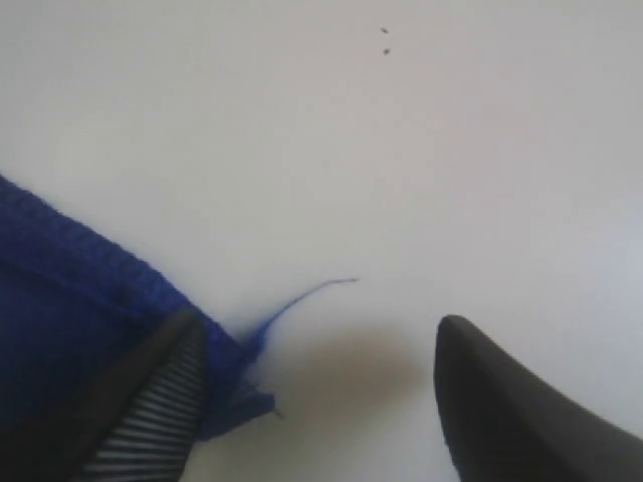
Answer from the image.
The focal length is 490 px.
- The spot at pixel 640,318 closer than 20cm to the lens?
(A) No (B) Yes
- (B)
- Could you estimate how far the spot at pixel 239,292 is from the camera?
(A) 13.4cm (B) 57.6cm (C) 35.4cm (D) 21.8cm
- (A)
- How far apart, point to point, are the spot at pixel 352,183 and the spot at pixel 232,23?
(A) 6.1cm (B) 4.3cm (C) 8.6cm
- (A)
